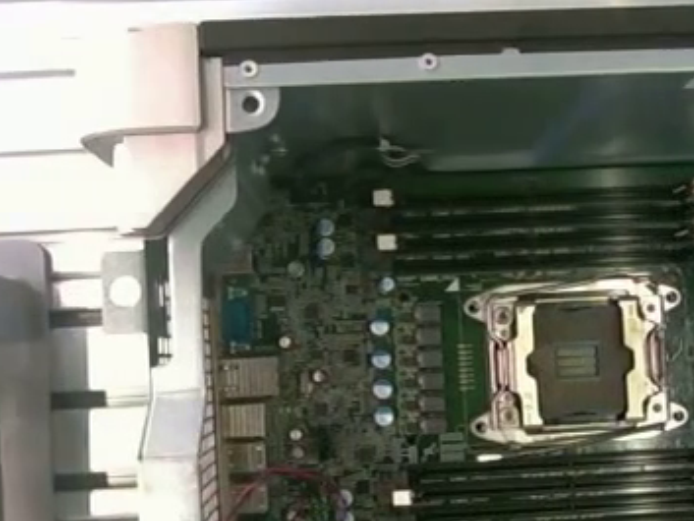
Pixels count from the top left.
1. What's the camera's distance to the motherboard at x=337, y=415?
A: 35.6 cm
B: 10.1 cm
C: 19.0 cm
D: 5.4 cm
A
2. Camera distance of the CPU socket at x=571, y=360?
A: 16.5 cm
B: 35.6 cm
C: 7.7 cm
B
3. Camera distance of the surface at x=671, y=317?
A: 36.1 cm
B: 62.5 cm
A
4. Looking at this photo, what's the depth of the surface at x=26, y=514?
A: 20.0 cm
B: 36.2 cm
B
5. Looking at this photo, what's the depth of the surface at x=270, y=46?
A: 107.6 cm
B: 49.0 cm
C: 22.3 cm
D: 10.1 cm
C
